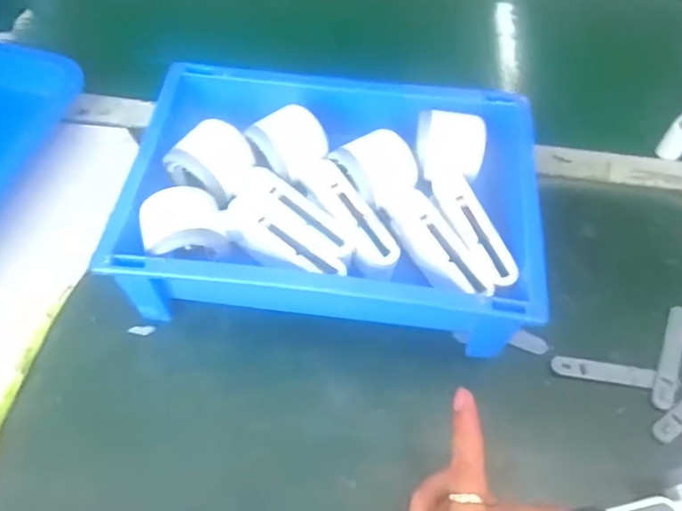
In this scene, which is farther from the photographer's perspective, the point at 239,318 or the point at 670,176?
the point at 670,176

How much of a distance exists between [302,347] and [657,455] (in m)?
0.266

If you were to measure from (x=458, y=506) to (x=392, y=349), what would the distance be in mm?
150

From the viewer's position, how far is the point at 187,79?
494 mm

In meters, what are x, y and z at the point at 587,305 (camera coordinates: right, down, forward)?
(0.204, 0.042, 0.472)

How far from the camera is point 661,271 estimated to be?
499 millimetres

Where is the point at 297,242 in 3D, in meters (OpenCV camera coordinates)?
(-0.032, -0.009, 0.414)

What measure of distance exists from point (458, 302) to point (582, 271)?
6.69 inches

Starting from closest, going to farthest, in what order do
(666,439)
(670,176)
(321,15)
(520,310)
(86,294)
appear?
1. (520,310)
2. (666,439)
3. (86,294)
4. (670,176)
5. (321,15)

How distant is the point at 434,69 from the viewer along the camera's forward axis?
1.061 metres

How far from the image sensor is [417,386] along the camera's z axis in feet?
1.421

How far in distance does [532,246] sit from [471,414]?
0.431 feet

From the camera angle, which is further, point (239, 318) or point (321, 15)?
point (321, 15)

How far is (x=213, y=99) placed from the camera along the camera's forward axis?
508mm

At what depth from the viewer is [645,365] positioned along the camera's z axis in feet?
1.444

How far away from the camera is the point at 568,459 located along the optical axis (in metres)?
0.406

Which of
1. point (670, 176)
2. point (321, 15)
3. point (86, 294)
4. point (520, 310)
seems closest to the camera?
point (520, 310)

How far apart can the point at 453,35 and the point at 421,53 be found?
6.5 cm

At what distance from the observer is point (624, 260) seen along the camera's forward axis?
0.503 m

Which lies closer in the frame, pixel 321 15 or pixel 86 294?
pixel 86 294

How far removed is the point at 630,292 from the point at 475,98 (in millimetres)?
213

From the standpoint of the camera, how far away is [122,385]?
429 mm

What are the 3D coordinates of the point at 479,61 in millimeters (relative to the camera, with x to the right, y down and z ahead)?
(249, -350, 1025)
